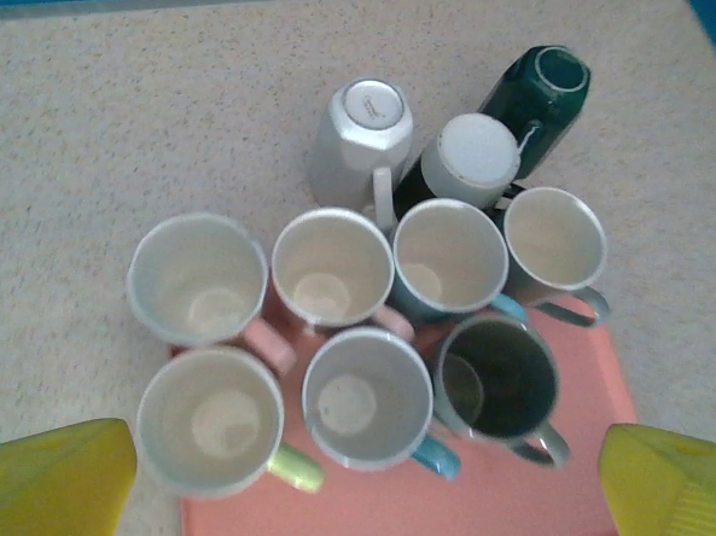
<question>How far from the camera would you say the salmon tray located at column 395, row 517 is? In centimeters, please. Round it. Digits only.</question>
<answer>36</answer>
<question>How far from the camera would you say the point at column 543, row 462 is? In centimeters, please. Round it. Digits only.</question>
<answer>33</answer>
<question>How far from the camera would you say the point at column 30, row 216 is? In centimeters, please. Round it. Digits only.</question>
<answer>39</answer>
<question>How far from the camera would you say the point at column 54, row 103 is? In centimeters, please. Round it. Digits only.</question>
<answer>43</answer>
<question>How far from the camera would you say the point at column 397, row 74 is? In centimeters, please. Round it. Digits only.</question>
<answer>51</answer>
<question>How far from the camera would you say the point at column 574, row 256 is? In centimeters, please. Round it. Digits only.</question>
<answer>36</answer>
